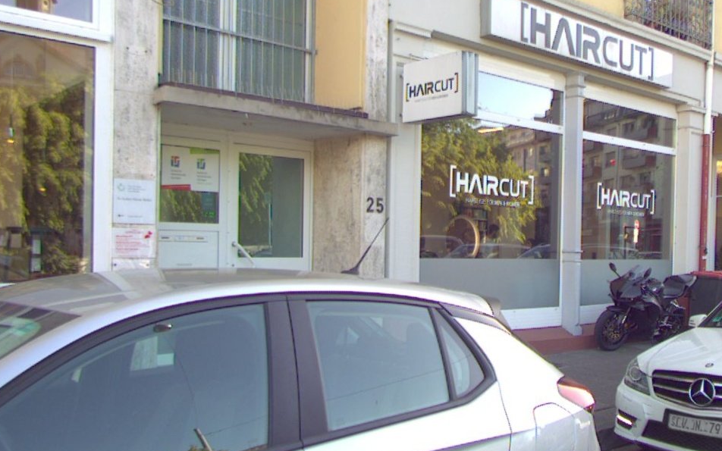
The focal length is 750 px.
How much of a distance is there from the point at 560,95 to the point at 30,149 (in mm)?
6620

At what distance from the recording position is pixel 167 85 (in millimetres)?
6237

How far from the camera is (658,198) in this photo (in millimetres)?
11902

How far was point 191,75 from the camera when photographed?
7.41 m

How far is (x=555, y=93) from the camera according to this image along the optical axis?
10246 mm

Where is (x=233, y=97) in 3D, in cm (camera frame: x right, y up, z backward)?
(-109, 106, -658)

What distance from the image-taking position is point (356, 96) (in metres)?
7.80

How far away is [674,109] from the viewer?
1182 cm

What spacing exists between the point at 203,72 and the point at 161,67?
17.6 inches

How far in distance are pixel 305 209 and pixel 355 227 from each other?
0.74 meters

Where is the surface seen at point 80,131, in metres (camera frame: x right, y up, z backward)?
(-2.47, 0.80, -6.83)

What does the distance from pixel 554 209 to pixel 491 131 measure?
5.95m

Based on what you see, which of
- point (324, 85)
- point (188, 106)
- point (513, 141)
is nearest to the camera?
point (188, 106)

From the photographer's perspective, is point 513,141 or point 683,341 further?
point 513,141

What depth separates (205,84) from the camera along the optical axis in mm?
6470

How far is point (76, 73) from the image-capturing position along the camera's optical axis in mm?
7149

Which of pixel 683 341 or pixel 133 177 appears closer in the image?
pixel 683 341

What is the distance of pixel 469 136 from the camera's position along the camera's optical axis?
630 inches

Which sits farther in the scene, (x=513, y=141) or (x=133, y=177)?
(x=513, y=141)

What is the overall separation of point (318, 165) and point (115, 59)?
8.88 feet

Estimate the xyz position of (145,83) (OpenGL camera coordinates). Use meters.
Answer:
(-1.77, 1.12, -6.34)

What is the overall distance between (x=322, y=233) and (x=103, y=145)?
2748mm

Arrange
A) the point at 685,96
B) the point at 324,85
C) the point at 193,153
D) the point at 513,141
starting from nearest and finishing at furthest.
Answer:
the point at 193,153
the point at 324,85
the point at 685,96
the point at 513,141
